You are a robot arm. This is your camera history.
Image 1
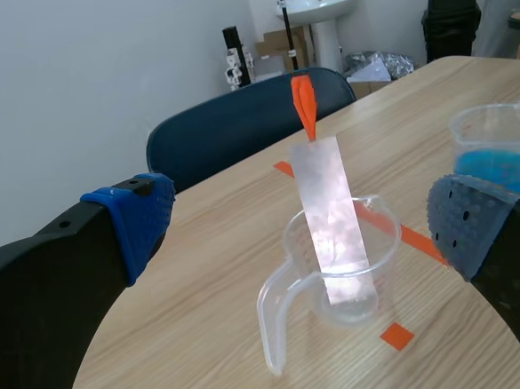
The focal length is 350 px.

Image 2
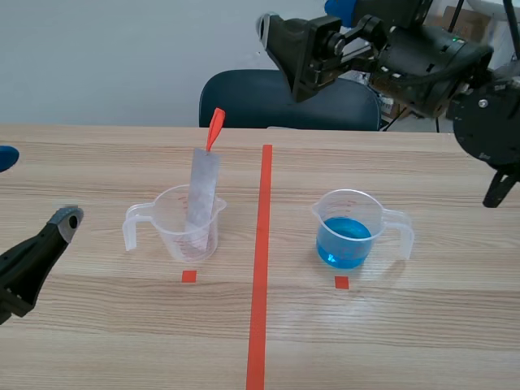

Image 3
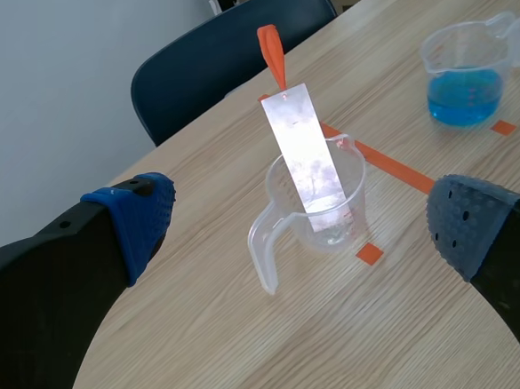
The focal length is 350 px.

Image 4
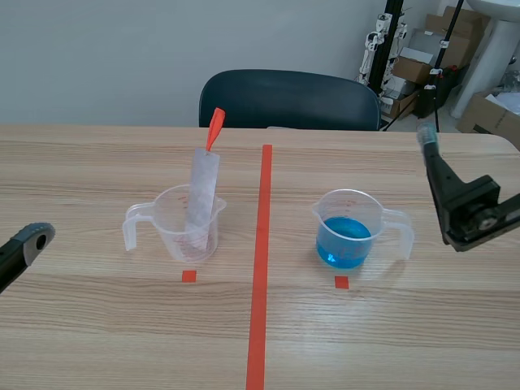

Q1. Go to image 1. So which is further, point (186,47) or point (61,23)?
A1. point (186,47)

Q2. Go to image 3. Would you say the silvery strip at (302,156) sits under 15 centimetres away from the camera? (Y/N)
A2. N

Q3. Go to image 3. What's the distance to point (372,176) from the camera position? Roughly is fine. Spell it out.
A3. forty centimetres

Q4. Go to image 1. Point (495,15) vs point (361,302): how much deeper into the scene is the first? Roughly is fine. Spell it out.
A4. one hundred sixty-one centimetres

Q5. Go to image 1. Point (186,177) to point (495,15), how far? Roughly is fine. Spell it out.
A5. two hundred twelve centimetres

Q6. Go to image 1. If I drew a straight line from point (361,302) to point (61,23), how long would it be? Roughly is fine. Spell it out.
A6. one hundred fifteen centimetres

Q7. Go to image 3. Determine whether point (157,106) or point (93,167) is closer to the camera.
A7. point (157,106)

